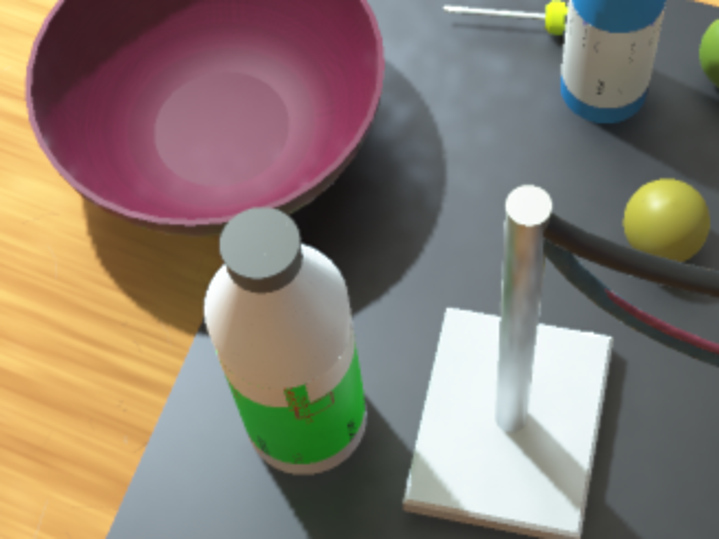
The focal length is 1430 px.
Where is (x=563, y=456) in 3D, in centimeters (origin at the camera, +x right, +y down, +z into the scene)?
(9.6, 8.7, 66.7)

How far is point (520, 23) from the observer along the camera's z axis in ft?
2.621

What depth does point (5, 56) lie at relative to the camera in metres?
0.812

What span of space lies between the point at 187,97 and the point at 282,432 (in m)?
0.229

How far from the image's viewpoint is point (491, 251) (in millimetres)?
735

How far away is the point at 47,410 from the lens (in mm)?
713

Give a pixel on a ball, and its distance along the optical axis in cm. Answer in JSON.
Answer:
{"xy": [667, 221], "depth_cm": 69.1}

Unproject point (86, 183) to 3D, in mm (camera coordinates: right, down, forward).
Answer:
(-137, -43, 728)

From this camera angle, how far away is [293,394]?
0.598 meters

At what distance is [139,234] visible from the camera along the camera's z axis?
2.477 feet

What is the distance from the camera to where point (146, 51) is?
2.586 ft

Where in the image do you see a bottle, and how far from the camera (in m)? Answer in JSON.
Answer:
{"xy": [614, 12], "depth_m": 0.680}

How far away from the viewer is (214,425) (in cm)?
70.2
